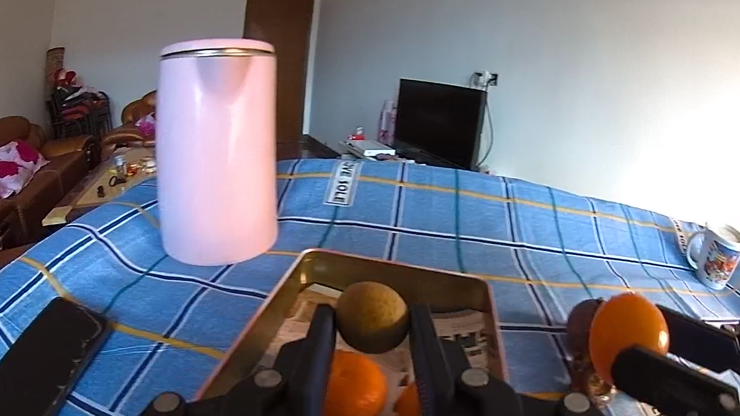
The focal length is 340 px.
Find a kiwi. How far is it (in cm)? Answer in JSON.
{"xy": [370, 313], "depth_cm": 11.1}
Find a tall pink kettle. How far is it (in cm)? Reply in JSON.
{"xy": [216, 100], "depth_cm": 25.7}
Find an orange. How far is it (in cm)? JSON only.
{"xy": [626, 320], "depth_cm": 10.0}
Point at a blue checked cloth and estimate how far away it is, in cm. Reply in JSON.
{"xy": [548, 250], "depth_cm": 40.9}
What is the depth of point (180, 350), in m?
0.20
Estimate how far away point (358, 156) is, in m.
2.31
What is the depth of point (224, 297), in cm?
26.8
